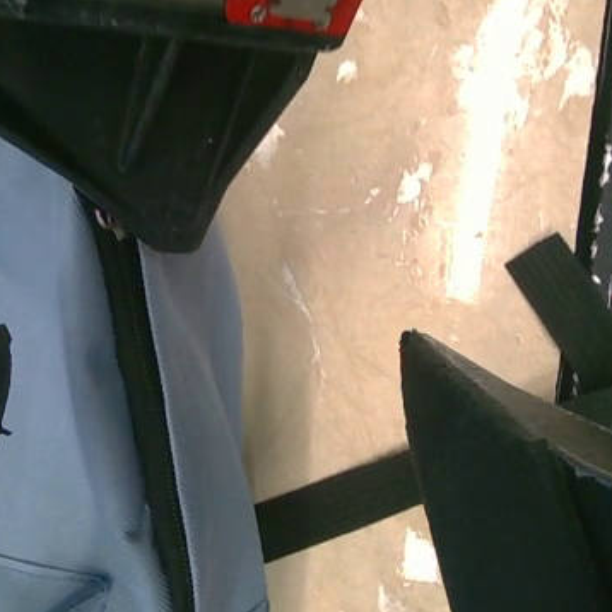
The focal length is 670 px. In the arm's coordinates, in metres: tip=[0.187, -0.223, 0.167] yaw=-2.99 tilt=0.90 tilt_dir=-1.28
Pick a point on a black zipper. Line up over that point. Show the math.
Black zipper: pixel (118, 252)
Going straight down, the gripper lands at: (275, 307)
Gap right in the image ≈ -0.028 m
Gap up in the image ≈ 0.021 m
Image right, in the arm's axes = (cos(yaw), sin(yaw)) = (cos(-2.99), sin(-2.99)) = (-0.989, -0.151)
Image up, in the arm's axes = (-sin(yaw), cos(yaw)) = (0.151, -0.989)
Move = gap right × image right + gap up × image up = -0.028 × (-0.989, -0.151) + 0.021 × (0.151, -0.989) = (0.031, -0.017) m
New position = tip + move = (0.187, -0.223) + (0.031, -0.017) = (0.218, -0.240) m
Distance to move = √(0.031² + (-0.017)²) = 0.035 m
Already lined up (within 0.02 m)? 0.035 ≥ 0.02, so no
